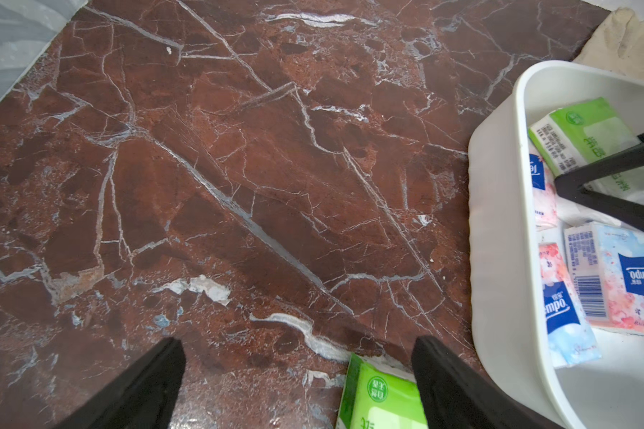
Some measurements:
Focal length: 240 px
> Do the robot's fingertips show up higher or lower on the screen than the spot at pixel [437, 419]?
Higher.
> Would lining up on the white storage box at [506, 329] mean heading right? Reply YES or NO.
YES.
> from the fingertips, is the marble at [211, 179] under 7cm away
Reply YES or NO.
NO.
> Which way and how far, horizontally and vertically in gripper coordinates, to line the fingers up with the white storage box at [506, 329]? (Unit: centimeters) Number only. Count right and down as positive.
[12.8, 3.9]
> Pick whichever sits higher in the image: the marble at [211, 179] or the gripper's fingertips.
The marble at [211, 179].
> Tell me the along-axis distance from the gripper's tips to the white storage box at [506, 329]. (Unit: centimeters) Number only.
3.9
